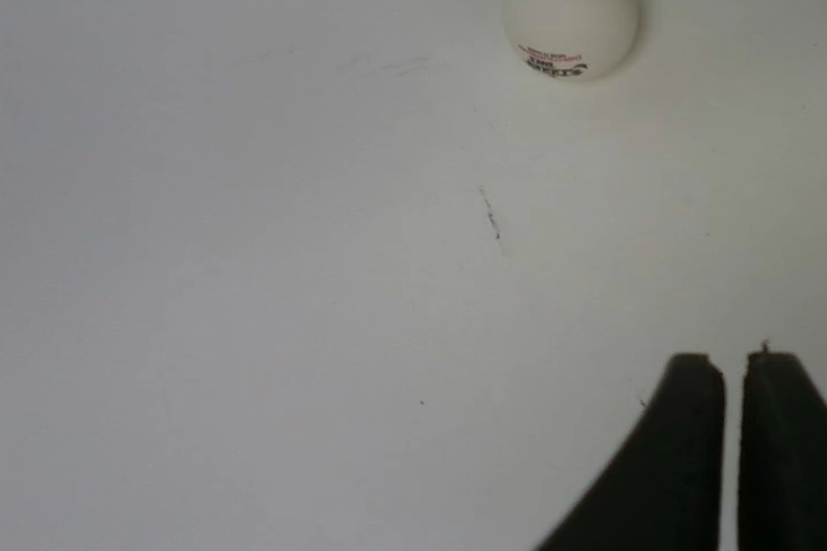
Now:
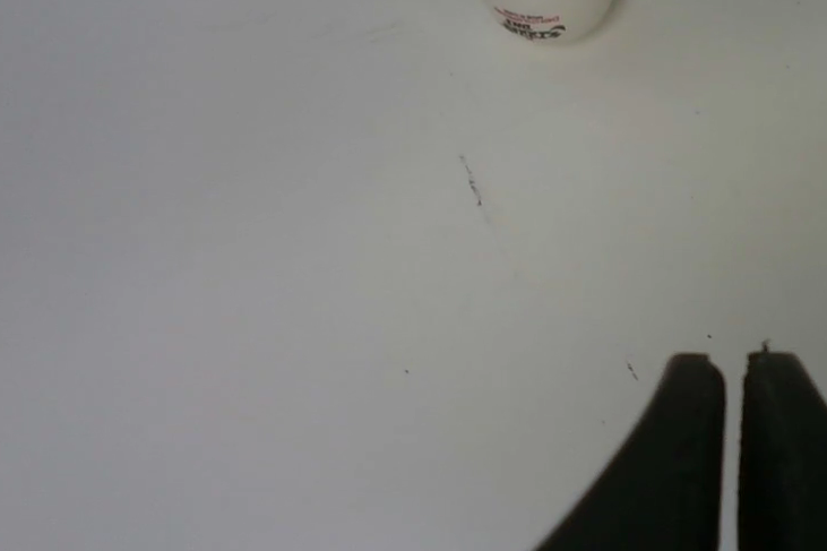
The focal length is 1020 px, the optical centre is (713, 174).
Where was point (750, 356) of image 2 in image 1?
on the gripper
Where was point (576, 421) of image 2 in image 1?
[588, 454]
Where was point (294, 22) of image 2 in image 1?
[322, 54]
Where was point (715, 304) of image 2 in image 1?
[728, 341]
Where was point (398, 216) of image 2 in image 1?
[419, 247]
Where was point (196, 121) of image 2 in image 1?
[224, 150]
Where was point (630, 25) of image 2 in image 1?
[650, 64]
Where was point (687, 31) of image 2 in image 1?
[705, 70]
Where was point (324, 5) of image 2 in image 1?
[351, 38]
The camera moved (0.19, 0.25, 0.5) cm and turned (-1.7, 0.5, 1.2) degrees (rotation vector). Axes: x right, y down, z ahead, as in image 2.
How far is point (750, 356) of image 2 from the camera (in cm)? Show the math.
Same point in image 1: it moves with the camera, so can't triangulate
Depth by eye ≈ 29.1 cm
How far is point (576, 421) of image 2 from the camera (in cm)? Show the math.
Same point in image 1: (588, 454)
Lens distortion: small
Without the rotation = (588, 454) rotated by (1.7, -0.5, -1.2) degrees = (585, 425)
Disparity in x = 585 - 576 = 9 px, too small to triangulate
Depth by eye ≈ 28.0 cm
